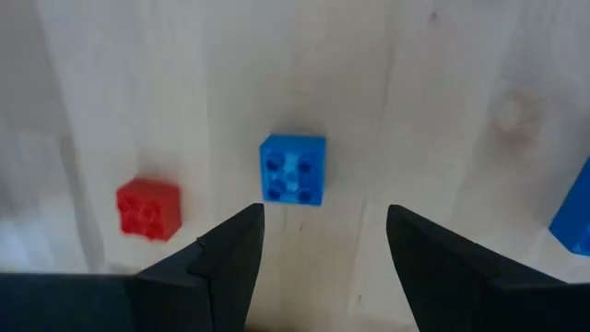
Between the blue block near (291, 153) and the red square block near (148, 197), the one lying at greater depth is the red square block.
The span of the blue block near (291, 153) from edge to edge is 3 cm.
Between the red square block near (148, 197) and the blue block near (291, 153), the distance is 10 cm.
